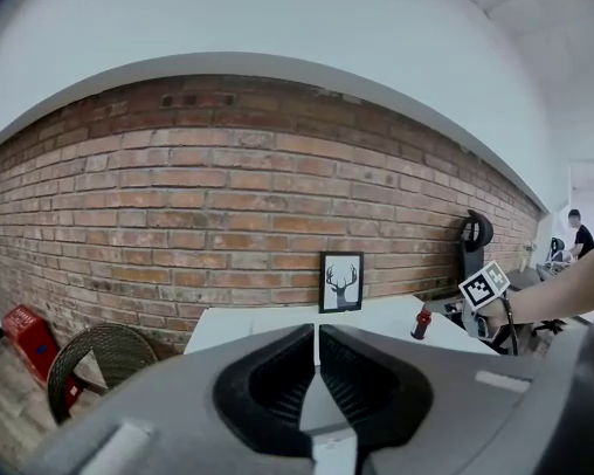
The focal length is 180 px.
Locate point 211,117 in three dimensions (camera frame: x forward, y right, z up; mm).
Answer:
(430, -253, 340)

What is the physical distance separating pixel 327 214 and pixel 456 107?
0.60 meters

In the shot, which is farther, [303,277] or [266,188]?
[303,277]

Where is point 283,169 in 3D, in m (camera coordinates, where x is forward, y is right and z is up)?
(0.490, -0.041, 0.197)

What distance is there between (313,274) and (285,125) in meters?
0.47

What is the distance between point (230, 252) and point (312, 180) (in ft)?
1.05

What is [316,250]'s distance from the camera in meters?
0.55

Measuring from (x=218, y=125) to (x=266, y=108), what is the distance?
0.14 metres

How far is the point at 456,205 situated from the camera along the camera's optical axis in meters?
0.62

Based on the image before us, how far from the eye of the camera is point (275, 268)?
0.54 m

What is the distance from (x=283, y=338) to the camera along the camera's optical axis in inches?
3.55

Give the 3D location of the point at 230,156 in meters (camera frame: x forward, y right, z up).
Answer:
(0.462, -0.188, 0.227)

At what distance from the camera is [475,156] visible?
1.926 ft

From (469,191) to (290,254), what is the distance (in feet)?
3.00

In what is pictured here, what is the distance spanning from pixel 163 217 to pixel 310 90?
57.8 centimetres

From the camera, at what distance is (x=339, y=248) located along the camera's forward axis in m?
0.56

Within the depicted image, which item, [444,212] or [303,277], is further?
[444,212]

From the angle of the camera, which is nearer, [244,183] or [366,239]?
[244,183]

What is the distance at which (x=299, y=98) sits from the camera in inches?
17.82

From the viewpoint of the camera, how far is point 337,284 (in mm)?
548

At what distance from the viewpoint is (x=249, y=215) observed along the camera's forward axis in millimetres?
502
